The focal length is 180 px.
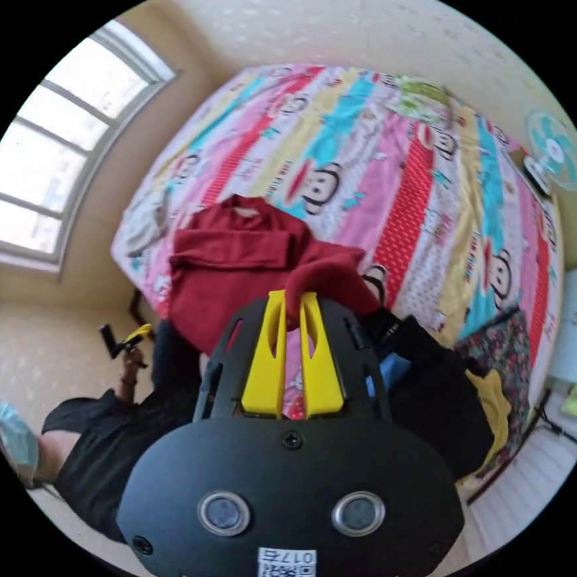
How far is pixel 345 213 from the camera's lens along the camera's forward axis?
0.501 meters

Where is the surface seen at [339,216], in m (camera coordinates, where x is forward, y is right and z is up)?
(0.505, 0.148, 0.209)

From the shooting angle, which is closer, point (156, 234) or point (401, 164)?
point (401, 164)

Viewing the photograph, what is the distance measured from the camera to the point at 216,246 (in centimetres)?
55.3

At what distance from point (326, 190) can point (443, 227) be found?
37.0 cm

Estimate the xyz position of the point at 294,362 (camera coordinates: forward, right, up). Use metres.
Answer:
(0.458, 0.016, -0.193)

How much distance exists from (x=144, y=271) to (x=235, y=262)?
475mm

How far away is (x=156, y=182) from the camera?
2.446ft

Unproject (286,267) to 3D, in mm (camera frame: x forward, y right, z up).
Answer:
(493, -6, 56)

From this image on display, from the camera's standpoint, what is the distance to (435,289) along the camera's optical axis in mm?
398

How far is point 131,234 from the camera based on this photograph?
676 millimetres

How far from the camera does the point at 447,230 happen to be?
40.3 cm

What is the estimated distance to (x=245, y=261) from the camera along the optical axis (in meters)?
0.523

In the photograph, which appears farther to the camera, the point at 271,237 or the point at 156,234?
the point at 156,234

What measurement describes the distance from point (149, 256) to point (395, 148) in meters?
1.055

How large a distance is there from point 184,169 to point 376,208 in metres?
0.869

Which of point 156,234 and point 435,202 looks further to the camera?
point 156,234

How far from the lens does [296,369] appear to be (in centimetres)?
45.0

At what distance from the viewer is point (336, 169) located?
20.70 inches

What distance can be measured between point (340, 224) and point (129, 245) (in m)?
0.911

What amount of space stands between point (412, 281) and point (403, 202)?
24.0cm
